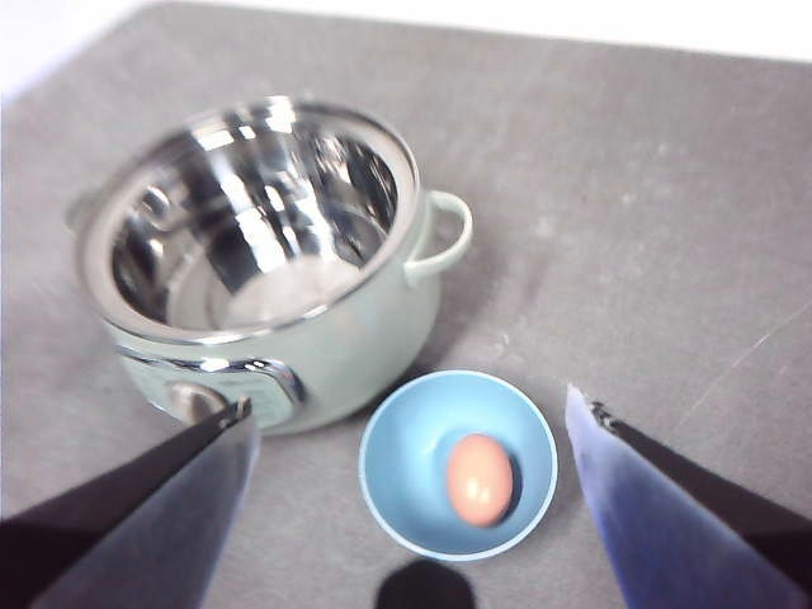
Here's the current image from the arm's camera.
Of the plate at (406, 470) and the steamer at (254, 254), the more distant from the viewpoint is the steamer.
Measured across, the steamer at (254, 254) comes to 22.6 centimetres.
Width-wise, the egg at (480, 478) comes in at 4.1 centimetres.
